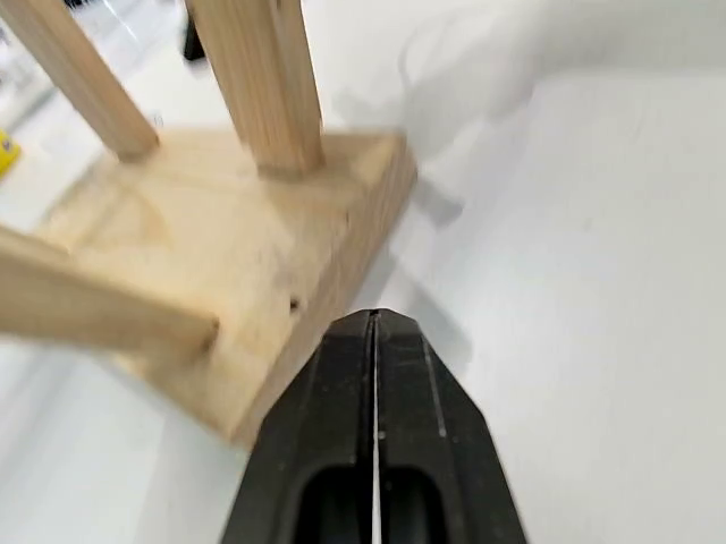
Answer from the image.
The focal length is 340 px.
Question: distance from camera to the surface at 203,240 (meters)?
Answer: 0.157 m

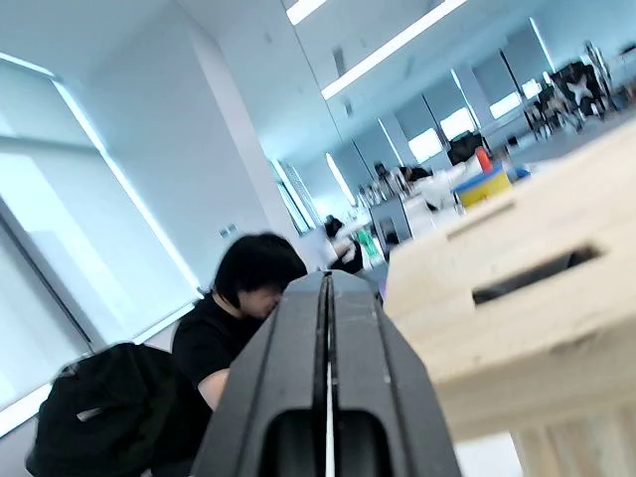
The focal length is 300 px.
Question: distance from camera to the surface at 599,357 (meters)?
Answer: 0.111 m

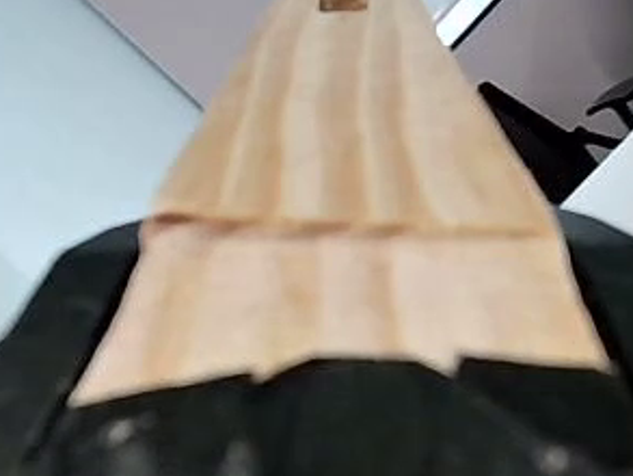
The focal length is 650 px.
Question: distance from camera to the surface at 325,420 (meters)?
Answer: 0.061 m

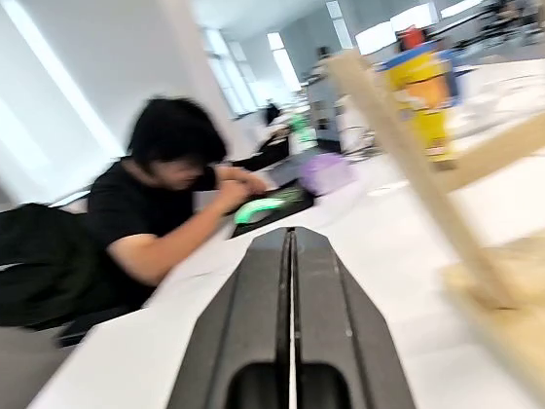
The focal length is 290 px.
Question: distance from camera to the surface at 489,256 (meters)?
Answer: 0.196 m

